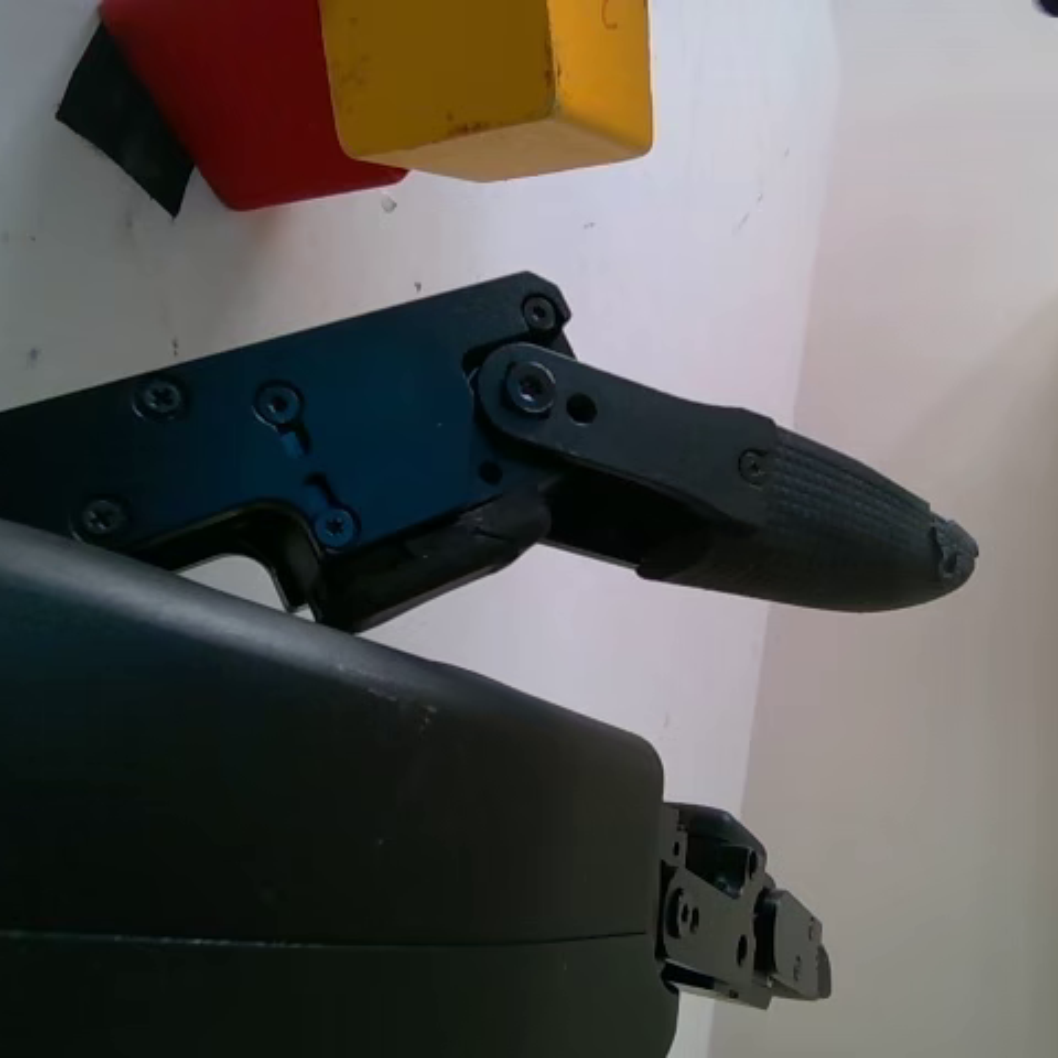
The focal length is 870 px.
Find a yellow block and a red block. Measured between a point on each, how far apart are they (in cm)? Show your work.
Yellow block: at (472, 89), depth ≈ 14.7 cm
Red block: at (232, 71), depth ≈ 16.6 cm
Gap across the image ≈ 5.1 cm
Depth gap = 16.6 - 14.7 = 1.9 cm
Straight-line distance = sqrt(gap across the image^2 + depth gap^2) = sqrt(5.1^2 + 1.9^2) = 5.4 cm
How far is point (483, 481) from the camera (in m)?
0.090
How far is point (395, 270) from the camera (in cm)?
25.0
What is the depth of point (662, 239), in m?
0.423
